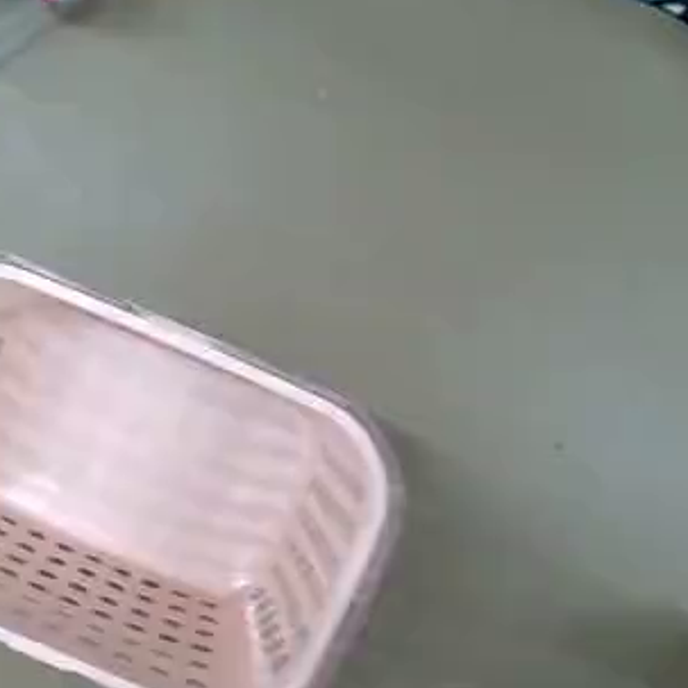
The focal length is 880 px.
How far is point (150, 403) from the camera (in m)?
0.633
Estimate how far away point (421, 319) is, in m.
0.629
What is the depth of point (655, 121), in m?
0.611
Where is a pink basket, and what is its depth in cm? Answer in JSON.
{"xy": [69, 480], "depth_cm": 64.3}
